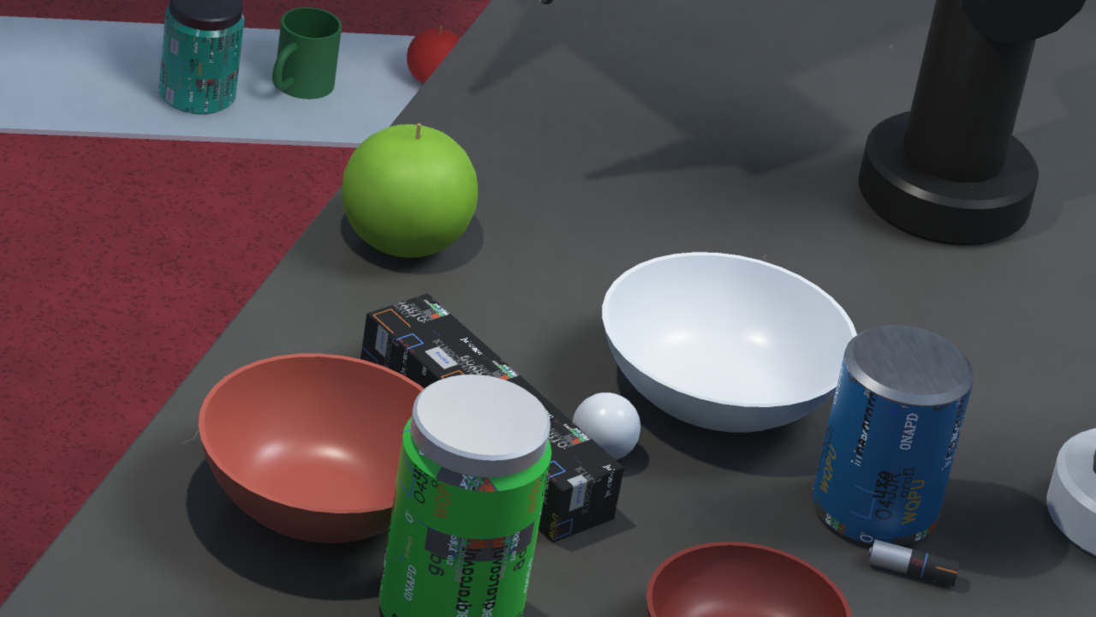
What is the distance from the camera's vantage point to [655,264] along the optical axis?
7.355 feet

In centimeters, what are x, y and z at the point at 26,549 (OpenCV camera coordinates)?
(-48.2, 22.3, 342.5)

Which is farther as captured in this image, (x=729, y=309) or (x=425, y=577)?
(x=729, y=309)

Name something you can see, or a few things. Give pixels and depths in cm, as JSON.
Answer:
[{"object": "ball", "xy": [610, 422], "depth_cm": 212.8}, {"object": "bowl", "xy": [726, 339], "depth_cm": 225.7}]

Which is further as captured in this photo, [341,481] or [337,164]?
[337,164]

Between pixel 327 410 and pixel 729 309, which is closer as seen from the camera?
pixel 327 410

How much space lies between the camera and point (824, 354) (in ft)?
7.308

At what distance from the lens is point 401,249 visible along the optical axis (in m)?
2.265

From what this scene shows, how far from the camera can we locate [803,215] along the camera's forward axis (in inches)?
94.28

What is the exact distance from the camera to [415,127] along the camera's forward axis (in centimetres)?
227.6

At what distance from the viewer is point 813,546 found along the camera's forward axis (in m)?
2.117

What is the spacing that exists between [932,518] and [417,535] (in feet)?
1.103

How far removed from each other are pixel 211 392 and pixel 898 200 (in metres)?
0.531

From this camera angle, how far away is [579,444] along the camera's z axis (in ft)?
6.887

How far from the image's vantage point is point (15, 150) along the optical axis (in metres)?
3.954

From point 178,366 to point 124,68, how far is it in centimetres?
53.7

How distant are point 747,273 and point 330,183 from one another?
5.796 feet

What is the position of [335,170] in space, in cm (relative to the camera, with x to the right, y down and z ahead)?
(-23.0, -14.9, 400.9)
